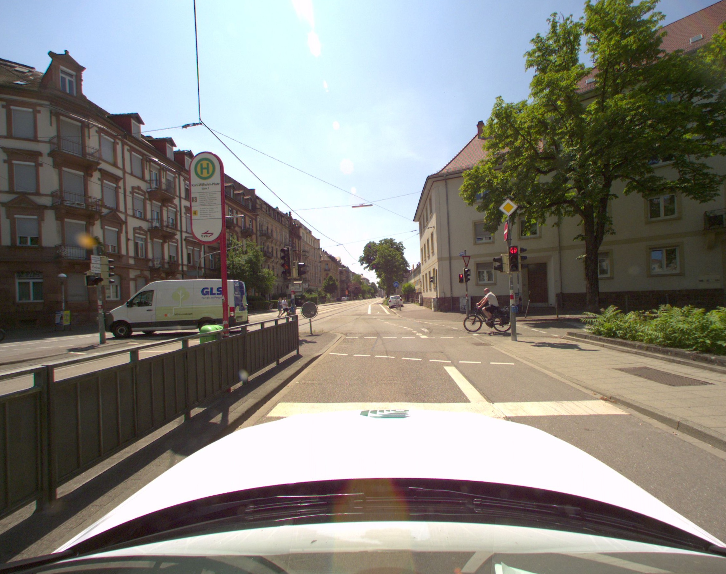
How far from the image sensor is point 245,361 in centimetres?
502

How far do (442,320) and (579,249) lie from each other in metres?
9.88

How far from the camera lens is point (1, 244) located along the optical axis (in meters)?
21.4

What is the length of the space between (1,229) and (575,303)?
1491 inches

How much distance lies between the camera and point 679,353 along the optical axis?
18.1 ft

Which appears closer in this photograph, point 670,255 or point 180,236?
point 670,255

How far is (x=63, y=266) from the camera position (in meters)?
21.9

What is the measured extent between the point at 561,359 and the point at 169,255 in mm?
35660

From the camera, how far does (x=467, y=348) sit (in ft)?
27.9

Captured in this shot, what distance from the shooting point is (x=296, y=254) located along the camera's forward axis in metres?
74.0

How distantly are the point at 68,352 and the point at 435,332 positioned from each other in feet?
40.9

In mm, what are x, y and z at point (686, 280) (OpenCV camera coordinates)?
(17531, -342, 15256)

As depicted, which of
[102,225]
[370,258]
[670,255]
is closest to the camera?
[670,255]

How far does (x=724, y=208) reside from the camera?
558 inches

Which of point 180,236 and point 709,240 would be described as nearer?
point 709,240

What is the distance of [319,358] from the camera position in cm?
753

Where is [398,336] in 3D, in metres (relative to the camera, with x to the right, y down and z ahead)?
(1.36, 1.85, 11.20)

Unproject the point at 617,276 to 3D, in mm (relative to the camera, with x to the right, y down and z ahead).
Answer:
(15376, -596, 17219)

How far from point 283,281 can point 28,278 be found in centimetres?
4244

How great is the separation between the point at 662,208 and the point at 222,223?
22.4 metres

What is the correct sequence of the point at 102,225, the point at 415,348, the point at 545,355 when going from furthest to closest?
1. the point at 102,225
2. the point at 415,348
3. the point at 545,355

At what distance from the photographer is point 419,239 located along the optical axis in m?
35.0

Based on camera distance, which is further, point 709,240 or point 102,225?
point 102,225
